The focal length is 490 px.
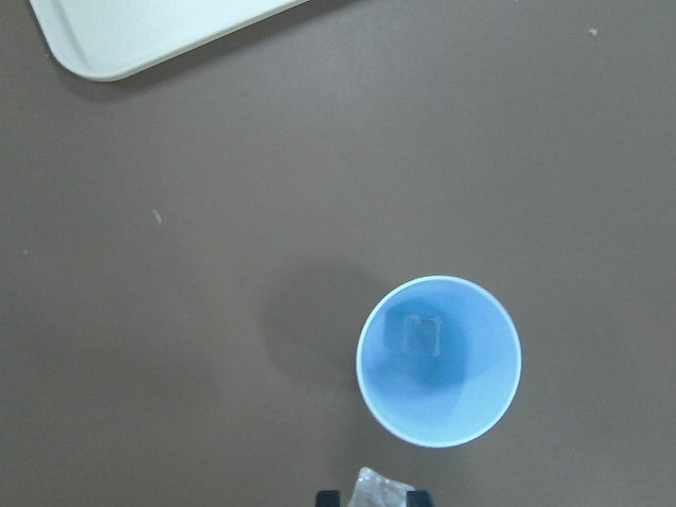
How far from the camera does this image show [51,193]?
0.31 m

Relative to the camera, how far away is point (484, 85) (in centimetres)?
33.7

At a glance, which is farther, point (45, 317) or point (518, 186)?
point (518, 186)

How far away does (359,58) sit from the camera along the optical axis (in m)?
0.33

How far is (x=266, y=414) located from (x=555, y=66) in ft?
0.99

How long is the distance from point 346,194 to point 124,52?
0.17 meters

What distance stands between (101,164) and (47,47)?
88mm

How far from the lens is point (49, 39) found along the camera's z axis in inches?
12.45

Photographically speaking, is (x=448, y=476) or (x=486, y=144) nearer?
(x=448, y=476)

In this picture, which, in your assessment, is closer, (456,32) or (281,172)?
(281,172)

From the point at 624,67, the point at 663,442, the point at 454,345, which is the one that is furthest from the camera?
the point at 624,67

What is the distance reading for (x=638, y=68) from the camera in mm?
347

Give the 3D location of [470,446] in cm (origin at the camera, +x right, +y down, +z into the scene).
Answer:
(8.2, 11.9, 30.3)

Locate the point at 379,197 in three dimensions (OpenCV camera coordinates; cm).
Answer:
(2.7, -3.6, 32.1)

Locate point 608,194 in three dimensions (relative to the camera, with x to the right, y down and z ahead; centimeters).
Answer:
(18.2, -4.0, 33.2)

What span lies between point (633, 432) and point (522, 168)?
183mm

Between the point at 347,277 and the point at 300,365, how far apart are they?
0.06m

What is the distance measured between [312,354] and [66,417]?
0.488ft

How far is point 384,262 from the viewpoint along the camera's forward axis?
0.32 metres

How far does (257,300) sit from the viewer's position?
30.7 cm

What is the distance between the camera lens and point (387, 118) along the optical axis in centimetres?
32.9

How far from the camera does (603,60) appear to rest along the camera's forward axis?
346 mm

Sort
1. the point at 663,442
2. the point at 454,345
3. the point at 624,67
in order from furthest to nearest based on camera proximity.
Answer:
the point at 624,67 > the point at 663,442 > the point at 454,345
